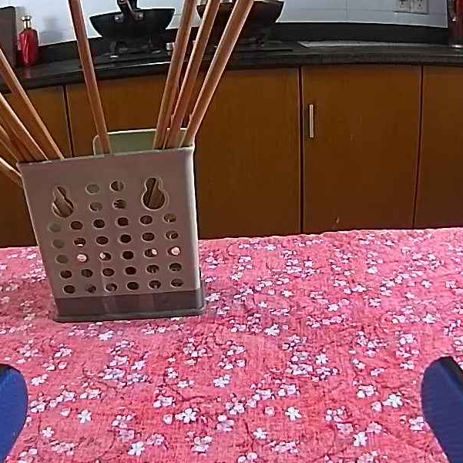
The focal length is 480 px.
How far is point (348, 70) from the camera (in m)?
1.412
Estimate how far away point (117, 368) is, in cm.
32.3
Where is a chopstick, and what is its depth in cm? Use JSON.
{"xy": [159, 129], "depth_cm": 31.9}
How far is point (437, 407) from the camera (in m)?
0.096
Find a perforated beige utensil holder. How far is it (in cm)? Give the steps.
Location: (112, 219)
Edge pixels: (35, 232), (195, 220)
Span in the image = √((195 − 35)² + (232 − 220)²) = 160 px
True span ≈ 12.6 cm
Distance = focal length × true span / span in the image = 480 × 12.6 / 160 = 37.8 cm
